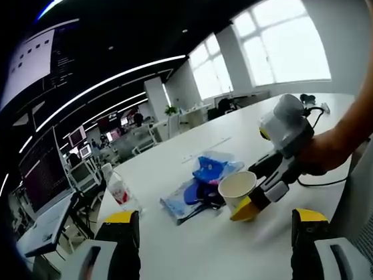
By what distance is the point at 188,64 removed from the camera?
461.8cm

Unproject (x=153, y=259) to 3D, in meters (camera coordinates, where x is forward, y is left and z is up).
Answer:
(0.209, 0.082, -0.237)

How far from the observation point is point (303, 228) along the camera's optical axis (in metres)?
0.054

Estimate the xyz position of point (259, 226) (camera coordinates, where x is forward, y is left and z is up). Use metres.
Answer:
(0.197, -0.128, -0.158)

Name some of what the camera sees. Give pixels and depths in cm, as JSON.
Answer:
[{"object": "packets", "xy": [207, 178], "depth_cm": 36.8}, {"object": "red label", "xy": [122, 198], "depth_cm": 34.1}]

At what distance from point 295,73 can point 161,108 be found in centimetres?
504.9

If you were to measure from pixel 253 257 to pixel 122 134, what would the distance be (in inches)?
144.07

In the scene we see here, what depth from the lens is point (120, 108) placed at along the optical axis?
5810 mm

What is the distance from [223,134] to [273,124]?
2.103 ft

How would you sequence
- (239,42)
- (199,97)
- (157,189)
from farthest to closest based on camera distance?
(199,97) → (239,42) → (157,189)

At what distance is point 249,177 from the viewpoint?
0.242m

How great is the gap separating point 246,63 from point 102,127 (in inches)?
141.87

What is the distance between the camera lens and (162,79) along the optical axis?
20.158 feet

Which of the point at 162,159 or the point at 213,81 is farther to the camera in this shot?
the point at 213,81

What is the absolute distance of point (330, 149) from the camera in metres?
0.116

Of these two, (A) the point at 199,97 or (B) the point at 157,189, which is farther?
(A) the point at 199,97

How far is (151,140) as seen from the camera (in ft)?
10.489

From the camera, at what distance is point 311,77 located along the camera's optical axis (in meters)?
1.460
